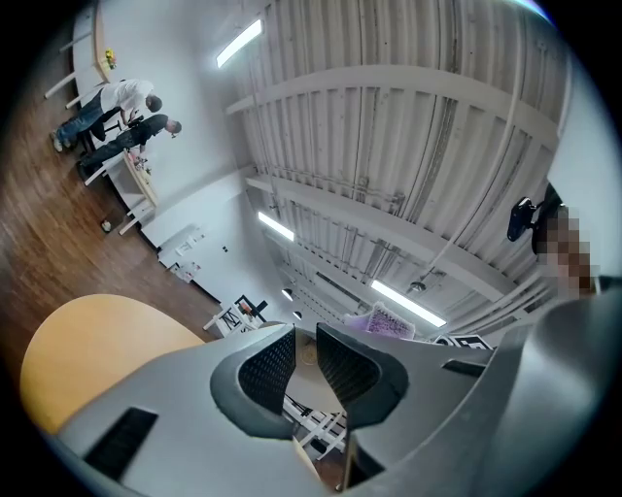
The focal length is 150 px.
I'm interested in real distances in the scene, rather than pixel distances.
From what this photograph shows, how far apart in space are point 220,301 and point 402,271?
5.37 metres

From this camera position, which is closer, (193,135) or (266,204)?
(193,135)

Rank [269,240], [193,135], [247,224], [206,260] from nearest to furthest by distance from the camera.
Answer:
1. [193,135]
2. [206,260]
3. [247,224]
4. [269,240]

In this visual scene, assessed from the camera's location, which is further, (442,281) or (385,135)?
(442,281)

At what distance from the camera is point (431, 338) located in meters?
1.98

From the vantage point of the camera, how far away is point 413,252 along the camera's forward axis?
1.55 meters

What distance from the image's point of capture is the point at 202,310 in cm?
275.5

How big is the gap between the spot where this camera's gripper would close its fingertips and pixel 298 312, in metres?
5.46

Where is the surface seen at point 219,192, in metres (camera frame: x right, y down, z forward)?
(-2.079, -1.227, 2.918)

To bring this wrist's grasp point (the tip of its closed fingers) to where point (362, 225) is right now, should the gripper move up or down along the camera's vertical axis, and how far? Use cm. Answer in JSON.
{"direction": "up", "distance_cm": 32.7}

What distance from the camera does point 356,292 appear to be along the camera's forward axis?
3.13 meters

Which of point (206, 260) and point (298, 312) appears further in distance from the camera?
point (298, 312)

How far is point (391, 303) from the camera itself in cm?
277.7

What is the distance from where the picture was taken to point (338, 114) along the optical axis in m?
1.42

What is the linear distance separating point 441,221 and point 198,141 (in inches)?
170.10

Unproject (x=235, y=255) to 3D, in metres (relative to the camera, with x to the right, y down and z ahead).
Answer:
(-2.305, 0.293, 4.230)

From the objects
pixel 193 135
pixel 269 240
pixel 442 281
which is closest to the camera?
pixel 442 281

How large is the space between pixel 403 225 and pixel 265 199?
3389 millimetres

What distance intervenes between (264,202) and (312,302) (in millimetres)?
3696

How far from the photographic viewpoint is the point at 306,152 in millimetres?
2130

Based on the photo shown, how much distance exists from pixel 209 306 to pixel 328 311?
374.6 cm

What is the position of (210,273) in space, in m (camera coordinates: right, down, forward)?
(-2.893, 0.783, 3.729)

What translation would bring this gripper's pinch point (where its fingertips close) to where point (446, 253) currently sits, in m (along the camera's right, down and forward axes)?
(1.526, 0.032, 1.189)

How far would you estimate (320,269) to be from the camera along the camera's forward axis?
3621mm

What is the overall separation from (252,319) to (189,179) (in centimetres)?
319.4

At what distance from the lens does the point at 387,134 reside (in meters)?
1.26

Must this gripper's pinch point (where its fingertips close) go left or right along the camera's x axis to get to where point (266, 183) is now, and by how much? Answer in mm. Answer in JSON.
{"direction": "left", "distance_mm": 895}
